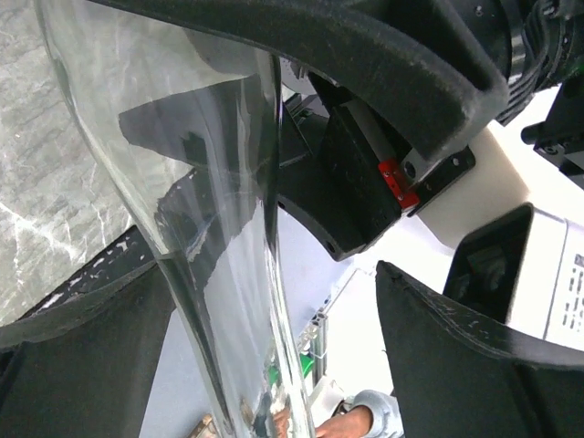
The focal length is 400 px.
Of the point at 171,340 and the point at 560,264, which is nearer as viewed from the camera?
the point at 560,264

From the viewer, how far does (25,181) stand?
232 mm

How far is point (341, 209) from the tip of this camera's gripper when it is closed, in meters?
0.048

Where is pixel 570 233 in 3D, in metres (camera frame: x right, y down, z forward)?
(0.069, 0.003, 0.096)

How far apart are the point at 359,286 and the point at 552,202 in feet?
2.930

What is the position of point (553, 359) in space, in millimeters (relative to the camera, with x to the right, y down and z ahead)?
(41, 22, 60)

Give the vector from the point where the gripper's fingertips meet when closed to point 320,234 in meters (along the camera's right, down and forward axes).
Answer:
(0.019, -0.011, 0.033)

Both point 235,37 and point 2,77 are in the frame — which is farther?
point 2,77

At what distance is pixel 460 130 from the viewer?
2.99 inches

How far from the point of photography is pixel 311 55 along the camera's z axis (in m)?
0.090

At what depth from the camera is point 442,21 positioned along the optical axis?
0.077 m

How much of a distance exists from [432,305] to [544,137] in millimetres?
129

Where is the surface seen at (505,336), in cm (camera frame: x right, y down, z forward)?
(4.3, 2.4, 7.9)

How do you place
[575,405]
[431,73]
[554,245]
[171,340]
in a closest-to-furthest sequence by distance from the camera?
1. [575,405]
2. [431,73]
3. [554,245]
4. [171,340]

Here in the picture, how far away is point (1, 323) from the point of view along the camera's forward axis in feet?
0.831

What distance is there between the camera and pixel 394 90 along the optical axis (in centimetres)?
8.3

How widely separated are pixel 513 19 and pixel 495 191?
0.211 feet

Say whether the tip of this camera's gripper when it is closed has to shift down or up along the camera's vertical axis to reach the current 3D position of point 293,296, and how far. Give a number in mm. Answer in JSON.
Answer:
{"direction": "down", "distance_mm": 117}

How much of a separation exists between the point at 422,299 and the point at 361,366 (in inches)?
38.66

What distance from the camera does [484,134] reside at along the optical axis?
0.349 ft

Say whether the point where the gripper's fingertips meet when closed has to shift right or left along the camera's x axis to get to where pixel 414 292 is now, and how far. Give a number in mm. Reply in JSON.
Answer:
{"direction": "right", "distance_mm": 40}

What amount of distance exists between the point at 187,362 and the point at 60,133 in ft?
1.041

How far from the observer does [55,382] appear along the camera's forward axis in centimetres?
7.4

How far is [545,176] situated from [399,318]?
0.056 metres

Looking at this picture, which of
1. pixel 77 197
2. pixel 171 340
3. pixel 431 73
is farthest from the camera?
pixel 171 340

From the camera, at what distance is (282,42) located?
0.091 metres
